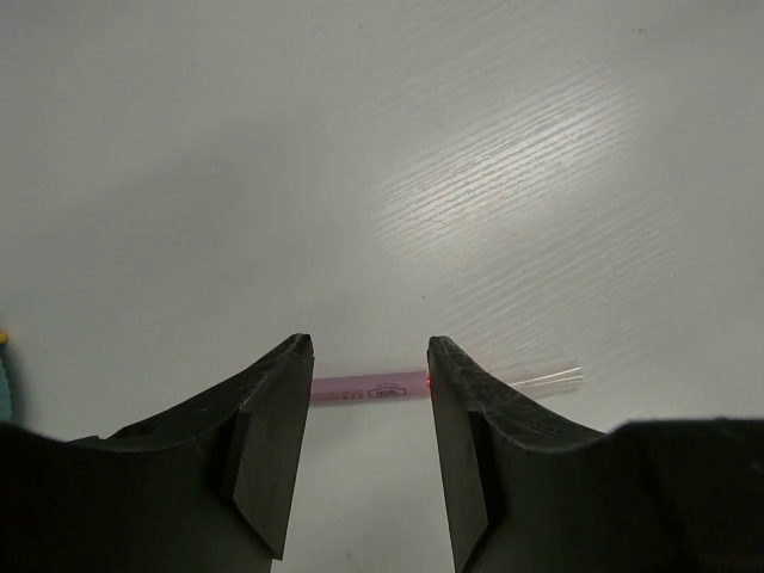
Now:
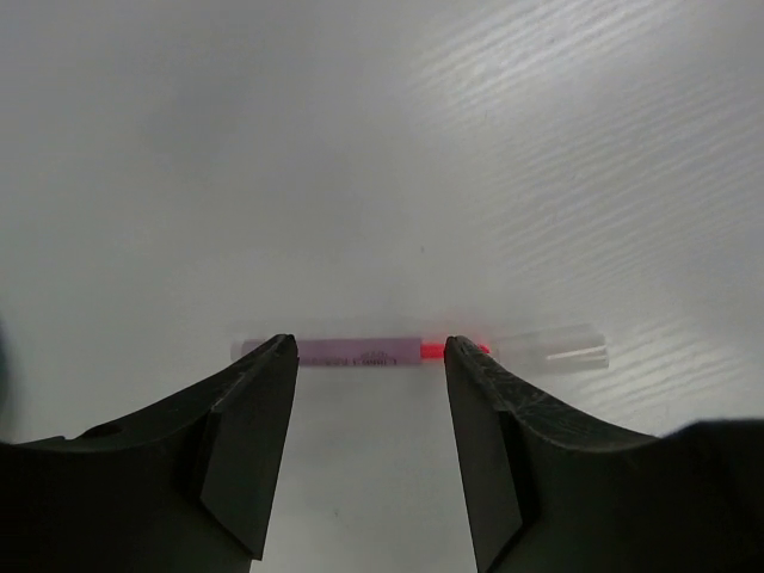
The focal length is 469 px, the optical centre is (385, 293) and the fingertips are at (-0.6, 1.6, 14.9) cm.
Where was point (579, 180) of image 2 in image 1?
[543, 239]
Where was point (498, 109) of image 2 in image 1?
[477, 189]
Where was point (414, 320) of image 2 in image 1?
[419, 356]
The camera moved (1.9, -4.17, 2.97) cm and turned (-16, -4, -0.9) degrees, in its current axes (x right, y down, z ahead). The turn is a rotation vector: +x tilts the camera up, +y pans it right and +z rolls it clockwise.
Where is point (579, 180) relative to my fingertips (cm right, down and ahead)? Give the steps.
Match in image 1: (543, 239)
Lens distortion: small
Without the rotation = (543, 239) rotated by (16, 4, 0.9) degrees = (596, 98)
Shift in y = 98 - 180 = -82 px
Pixels from centre = 98 - 293 = -195 px
Depth = (focal length × move down - pixels from centre × move ahead) / shift = (469 × (-4.17) - (-195) × 2.97) / (-82) = (-1955.73 - (-579.15)) / (-82) = -1376.58 / (-82) = 16.8 cm
Right of the camera = (x - centre x) × depth / focal length = (579 - 385) × 16.8 / 469 = 6.9 cm
Down from the camera = (y - centre y) × depth / focal length = (180 - 293) × 16.8 / 469 = -4.0 cm
Offset = (right, down, depth) - fingertips = (6.9, -4.0, 16.8) - (-0.6, 1.6, 14.9) = (7.5, -5.6, 1.9) cm
Between the fingers? no
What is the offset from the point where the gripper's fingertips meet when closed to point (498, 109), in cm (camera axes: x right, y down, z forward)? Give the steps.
Match in image 1: (477, 189)
Lens distortion: small
Without the rotation = (477, 189) rotated by (16, 4, 0.9) degrees = (527, 37)
Shift in y = 37 - 109 = -72 px
Pixels from centre = 37 - 293 = -256 px
Depth = (focal length × move down - pixels from centre × move ahead) / shift = (469 × (-4.17) - (-256) × 2.97) / (-72) = (-1955.73 - (-760.32)) / (-72) = -1195.41 / (-72) = 16.6 cm
Right of the camera = (x - centre x) × depth / focal length = (498 - 385) × 16.6 / 469 = 4.0 cm
Down from the camera = (y - centre y) × depth / focal length = (109 - 293) × 16.6 / 469 = -6.5 cm
Offset = (right, down, depth) - fingertips = (4.0, -6.5, 16.6) - (-0.6, 1.6, 14.9) = (4.6, -8.1, 1.7) cm
Between the fingers? no
